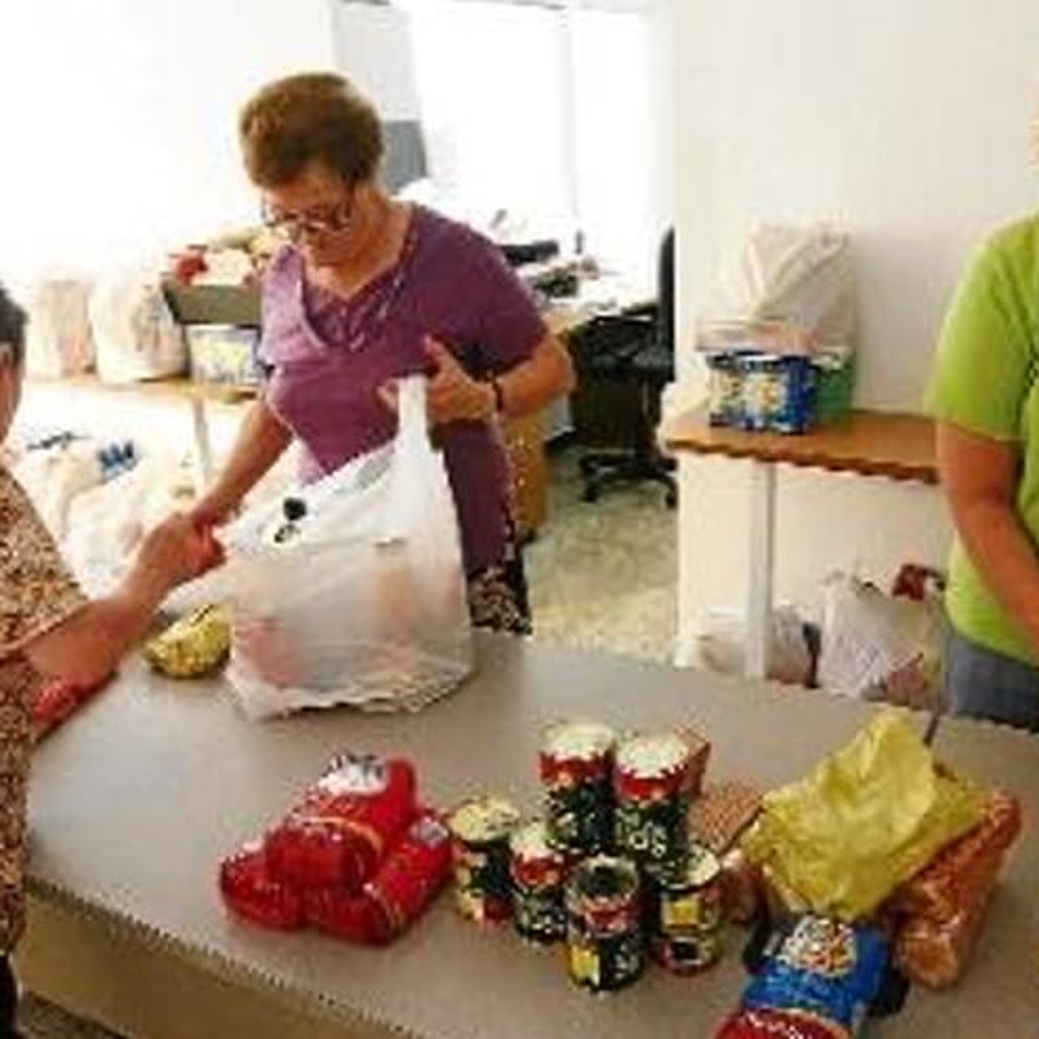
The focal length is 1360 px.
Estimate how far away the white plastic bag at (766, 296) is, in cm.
268.6
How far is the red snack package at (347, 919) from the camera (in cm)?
114.3
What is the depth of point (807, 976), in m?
1.001
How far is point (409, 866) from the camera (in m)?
1.180
